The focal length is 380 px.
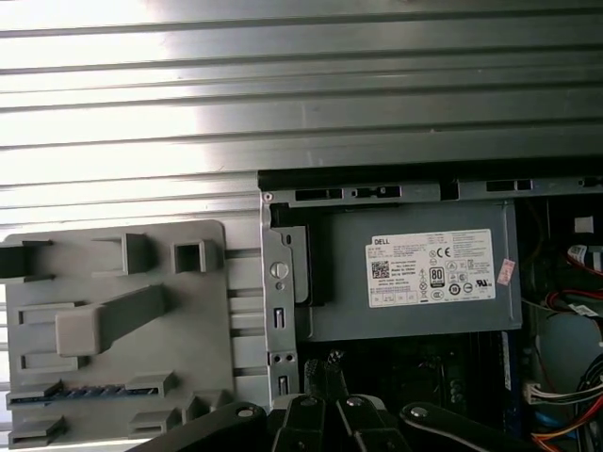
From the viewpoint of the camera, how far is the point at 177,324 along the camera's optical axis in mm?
369

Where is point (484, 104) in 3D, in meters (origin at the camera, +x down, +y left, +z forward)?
(-0.131, -0.193, 0.386)

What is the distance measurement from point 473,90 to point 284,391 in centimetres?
35.2

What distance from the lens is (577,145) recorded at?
1.266 feet

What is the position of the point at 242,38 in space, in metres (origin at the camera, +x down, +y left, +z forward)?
(-0.199, 0.059, 0.384)

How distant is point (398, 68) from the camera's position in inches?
15.20

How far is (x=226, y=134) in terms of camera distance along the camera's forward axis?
1.250ft

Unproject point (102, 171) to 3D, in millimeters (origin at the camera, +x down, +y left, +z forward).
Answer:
(-60, 202, 378)

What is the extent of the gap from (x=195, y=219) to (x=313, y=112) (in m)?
0.163

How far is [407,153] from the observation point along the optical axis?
0.383m

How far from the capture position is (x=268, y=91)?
38.3 cm

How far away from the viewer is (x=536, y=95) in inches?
15.27

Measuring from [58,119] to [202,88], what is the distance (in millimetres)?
150

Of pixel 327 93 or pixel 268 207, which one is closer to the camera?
pixel 268 207

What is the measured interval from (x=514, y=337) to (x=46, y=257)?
0.456m

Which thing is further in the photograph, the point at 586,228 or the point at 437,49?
the point at 437,49

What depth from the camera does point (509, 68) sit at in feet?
1.274

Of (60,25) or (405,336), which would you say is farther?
(60,25)

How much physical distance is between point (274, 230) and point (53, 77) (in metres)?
0.334

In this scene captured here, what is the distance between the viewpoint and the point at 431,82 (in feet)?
1.267

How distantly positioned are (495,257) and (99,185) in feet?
1.189
